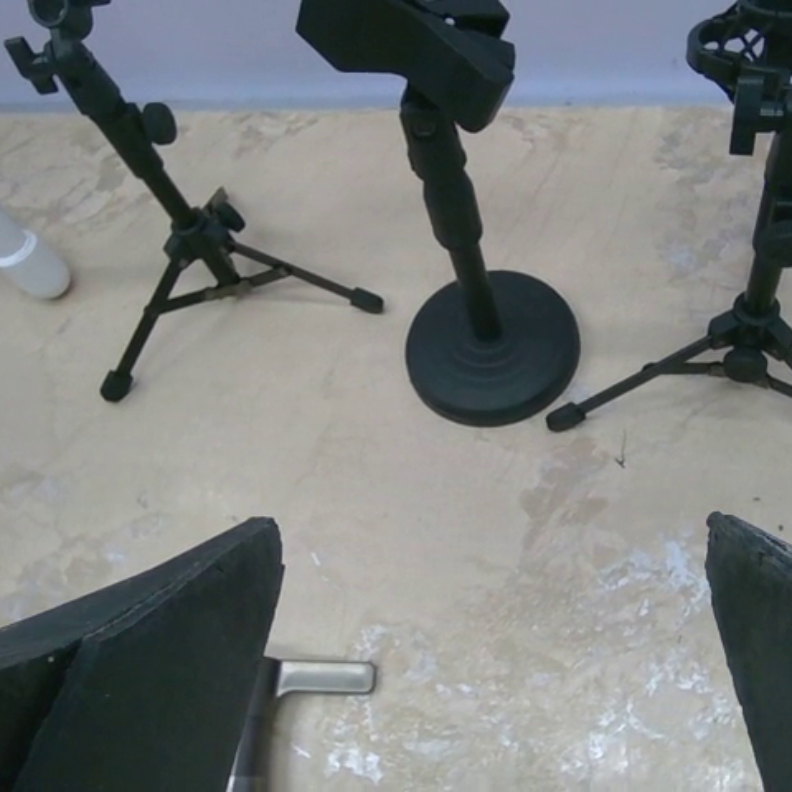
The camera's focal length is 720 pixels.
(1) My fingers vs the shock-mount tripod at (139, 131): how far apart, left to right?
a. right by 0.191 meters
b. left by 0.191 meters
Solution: b
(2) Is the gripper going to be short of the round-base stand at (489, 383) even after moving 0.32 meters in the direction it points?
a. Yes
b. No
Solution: b
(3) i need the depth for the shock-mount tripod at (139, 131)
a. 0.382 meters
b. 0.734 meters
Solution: a
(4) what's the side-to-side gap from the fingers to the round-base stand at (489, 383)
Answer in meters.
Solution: left by 0.004 meters
